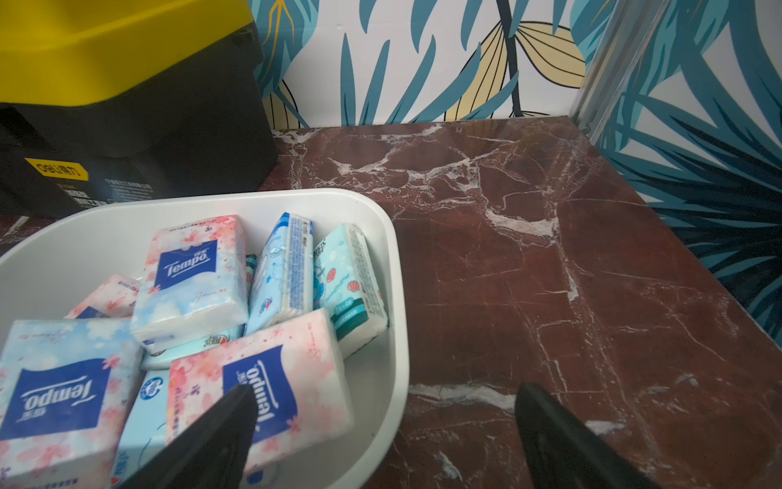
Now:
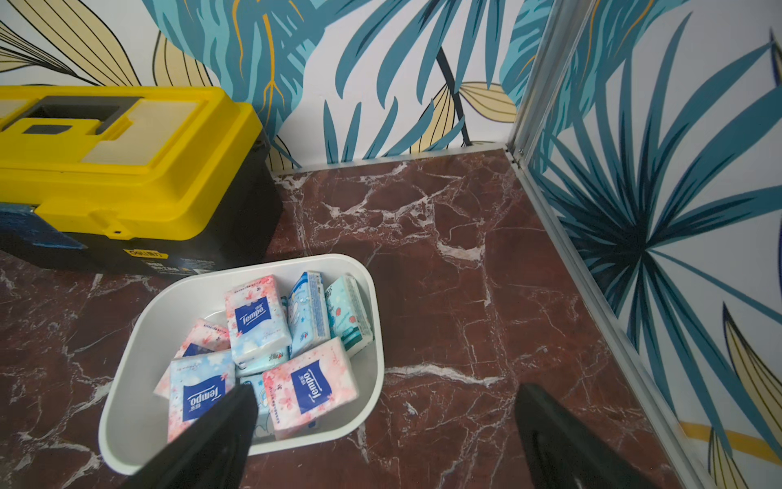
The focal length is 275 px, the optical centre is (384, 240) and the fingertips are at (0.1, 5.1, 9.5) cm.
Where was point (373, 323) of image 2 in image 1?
[391, 304]
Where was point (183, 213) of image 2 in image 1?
[68, 45]
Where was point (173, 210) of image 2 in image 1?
[56, 40]
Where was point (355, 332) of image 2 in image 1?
[357, 307]
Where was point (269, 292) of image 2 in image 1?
[224, 235]
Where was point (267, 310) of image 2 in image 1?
[213, 258]
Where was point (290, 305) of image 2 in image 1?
[258, 264]
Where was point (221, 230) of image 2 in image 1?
[155, 122]
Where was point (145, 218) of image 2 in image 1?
[5, 49]
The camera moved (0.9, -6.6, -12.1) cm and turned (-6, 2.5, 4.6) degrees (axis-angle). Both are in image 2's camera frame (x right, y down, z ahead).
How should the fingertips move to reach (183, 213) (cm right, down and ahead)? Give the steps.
In image 1: (68, 45)
Lens distortion: small
Corrected for the turn = (68, 45) rotated by (6, -2.5, -4.6) degrees = (-9, 16)
Shift in y = 16 − 213 = -197 px
Pixels from centre = 16 − 240 = -224 px
Depth = (focal length × move down − pixels from centre × move ahead) ÷ shift = (275 × (-6.6) − (-224) × (-12.1)) ÷ (-197) = (-1815 − 2710.4) ÷ (-197) = -4525.4 ÷ (-197) = 23.0 cm
Right of the camera ≈ -16.8 cm
Down from the camera ≈ -2.1 cm
From the fingertips = (right, down, depth) − fingertips = (-16.8, -2.1, 23.0) − (0.1, 5.1, 9.5) = (-16.9, -7.2, 13.5) cm
Between the fingers? no
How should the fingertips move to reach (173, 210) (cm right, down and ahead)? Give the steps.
In image 1: (56, 40)
Lens distortion: small
Corrected for the turn = (56, 40) rotated by (6, -2.5, -4.6) degrees = (-25, 11)
Shift in y = 11 − 210 = -199 px
Pixels from centre = 11 − 240 = -229 px
Depth = (focal length × move down − pixels from centre × move ahead) ÷ shift = (275 × (-6.6) − (-229) × (-12.1)) ÷ (-199) = (-1815 − 2770.9) ÷ (-199) = -4585.9 ÷ (-199) = 23.0 cm
Right of the camera ≈ -17.6 cm
Down from the camera ≈ -2.3 cm
From the fingertips = (right, down, depth) − fingertips = (-17.6, -2.3, 23.0) − (0.1, 5.1, 9.5) = (-17.7, -7.4, 13.5) cm
Between the fingers? no
